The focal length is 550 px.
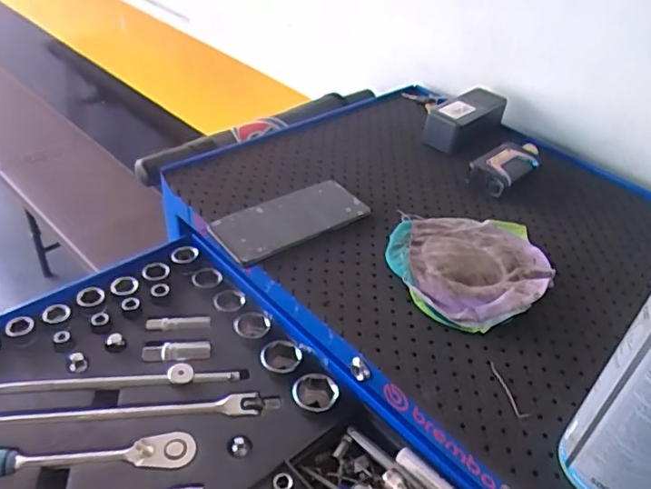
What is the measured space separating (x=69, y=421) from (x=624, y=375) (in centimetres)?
44.0

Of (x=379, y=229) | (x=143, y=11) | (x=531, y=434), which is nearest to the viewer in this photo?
(x=531, y=434)

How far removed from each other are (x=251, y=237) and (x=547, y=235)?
317 mm

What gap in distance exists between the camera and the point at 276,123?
0.79 m

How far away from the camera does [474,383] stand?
44.6 centimetres

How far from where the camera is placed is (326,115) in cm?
79.0

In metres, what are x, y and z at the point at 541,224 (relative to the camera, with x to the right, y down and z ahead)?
(0.240, -0.022, 0.615)

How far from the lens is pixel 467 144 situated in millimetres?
743

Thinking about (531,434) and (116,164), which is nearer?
(531,434)

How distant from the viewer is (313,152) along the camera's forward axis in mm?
710

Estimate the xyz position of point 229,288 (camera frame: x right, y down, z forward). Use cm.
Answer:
(-10.6, 4.9, 61.2)

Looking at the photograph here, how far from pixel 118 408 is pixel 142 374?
0.04 meters

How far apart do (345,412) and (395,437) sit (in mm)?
49

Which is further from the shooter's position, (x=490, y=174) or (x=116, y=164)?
(x=116, y=164)

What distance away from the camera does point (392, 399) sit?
1.522 feet

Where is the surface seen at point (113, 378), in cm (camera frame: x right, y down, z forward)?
(-19.9, 12.6, 52.1)

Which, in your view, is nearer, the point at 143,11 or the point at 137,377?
the point at 137,377

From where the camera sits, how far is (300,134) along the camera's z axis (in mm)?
747

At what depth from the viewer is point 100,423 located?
488 millimetres

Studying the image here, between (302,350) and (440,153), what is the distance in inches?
13.17

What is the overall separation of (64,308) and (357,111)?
0.47 meters

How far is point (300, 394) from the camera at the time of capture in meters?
0.53

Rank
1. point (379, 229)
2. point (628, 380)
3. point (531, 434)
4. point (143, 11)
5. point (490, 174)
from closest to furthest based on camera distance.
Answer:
point (628, 380) < point (531, 434) < point (379, 229) < point (490, 174) < point (143, 11)
